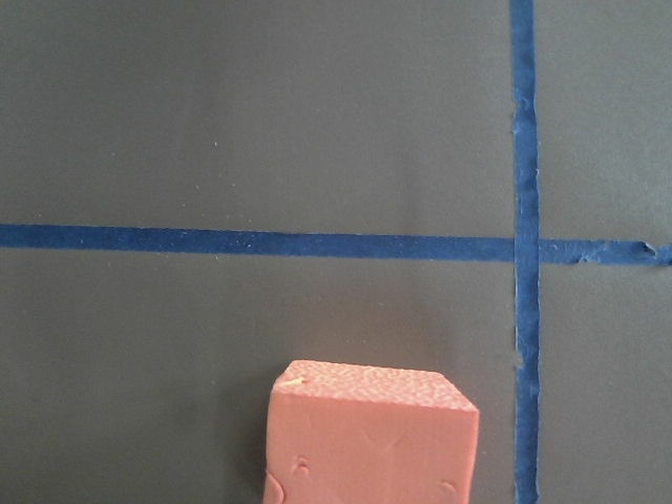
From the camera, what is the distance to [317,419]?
0.137 m

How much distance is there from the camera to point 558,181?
0.202 m

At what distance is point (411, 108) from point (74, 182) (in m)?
0.145

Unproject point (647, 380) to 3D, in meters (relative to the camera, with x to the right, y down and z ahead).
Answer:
(0.125, 0.050, 0.195)

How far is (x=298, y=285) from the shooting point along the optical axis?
0.658ft

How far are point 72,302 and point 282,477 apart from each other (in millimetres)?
122

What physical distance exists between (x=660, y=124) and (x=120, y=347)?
0.242 meters

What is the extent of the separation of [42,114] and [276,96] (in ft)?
0.331

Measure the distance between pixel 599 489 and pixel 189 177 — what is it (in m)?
0.208

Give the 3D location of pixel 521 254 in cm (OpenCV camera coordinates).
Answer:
(7.6, 0.0, 20.0)

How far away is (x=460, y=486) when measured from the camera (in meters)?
0.135

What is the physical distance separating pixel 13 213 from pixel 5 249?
1.5 cm

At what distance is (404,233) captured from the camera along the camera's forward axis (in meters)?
0.201

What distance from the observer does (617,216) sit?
200 mm

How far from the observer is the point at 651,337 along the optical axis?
196 mm

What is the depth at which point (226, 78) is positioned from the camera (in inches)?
8.20

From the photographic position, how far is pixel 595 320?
19.7 centimetres

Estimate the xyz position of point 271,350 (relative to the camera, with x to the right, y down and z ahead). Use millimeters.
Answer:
(-26, 39, 199)
